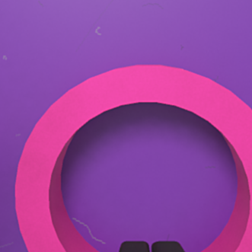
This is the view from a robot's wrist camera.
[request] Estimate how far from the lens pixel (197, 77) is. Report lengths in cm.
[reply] 16.3 centimetres
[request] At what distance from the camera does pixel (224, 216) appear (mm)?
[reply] 195 millimetres
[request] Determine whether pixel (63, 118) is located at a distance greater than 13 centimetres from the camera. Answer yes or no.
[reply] Yes
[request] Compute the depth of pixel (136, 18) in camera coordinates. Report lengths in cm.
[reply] 18.4 centimetres
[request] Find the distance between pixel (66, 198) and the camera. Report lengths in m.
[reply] 0.198 metres
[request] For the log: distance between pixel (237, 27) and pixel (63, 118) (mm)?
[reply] 79 millimetres
